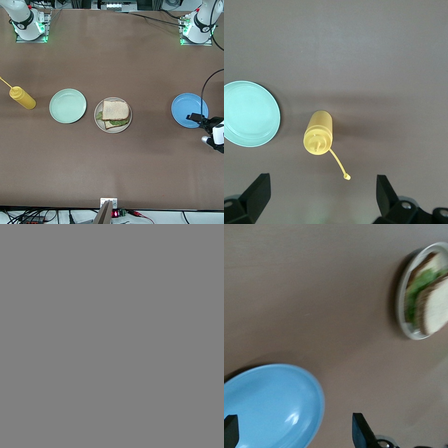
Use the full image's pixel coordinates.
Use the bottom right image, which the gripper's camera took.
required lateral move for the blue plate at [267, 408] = Left.
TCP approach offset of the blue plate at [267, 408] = 13.6 cm.
